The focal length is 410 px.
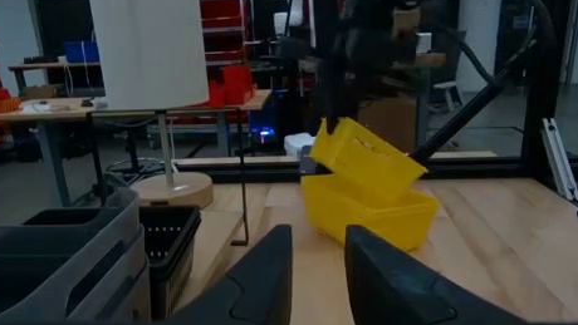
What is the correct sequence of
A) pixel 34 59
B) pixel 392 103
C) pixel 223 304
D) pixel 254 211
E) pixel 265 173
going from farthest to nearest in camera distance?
pixel 34 59, pixel 392 103, pixel 265 173, pixel 254 211, pixel 223 304

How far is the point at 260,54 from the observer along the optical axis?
12.106 ft

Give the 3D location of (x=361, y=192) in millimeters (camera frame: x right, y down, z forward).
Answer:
(95, 40, 535)

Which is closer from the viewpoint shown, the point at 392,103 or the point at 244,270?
the point at 244,270

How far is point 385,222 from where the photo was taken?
1.579 ft

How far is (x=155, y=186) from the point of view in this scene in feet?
2.314

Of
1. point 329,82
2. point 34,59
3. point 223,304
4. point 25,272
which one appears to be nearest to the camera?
point 223,304

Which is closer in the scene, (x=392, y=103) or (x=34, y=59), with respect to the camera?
(x=392, y=103)

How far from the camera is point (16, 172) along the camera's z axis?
12.212 feet

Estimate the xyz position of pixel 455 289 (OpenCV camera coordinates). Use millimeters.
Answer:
(29, 22, 69)

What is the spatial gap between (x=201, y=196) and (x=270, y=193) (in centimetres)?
12.5

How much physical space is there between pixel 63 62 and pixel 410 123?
402.9cm

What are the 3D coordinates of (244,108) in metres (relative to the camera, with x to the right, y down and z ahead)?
(-0.234, -0.281, 2.142)

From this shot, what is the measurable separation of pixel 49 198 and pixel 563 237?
329.8cm

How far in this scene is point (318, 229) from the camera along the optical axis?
23.01 inches

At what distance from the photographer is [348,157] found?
0.500 metres

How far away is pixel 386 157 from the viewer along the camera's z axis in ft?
1.667

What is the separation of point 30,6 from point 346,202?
5.437 metres

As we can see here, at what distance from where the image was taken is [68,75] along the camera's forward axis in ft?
15.020

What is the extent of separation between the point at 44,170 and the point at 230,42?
2.083m

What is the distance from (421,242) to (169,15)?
1.579 ft

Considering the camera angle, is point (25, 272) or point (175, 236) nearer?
point (25, 272)

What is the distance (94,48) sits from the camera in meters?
4.528
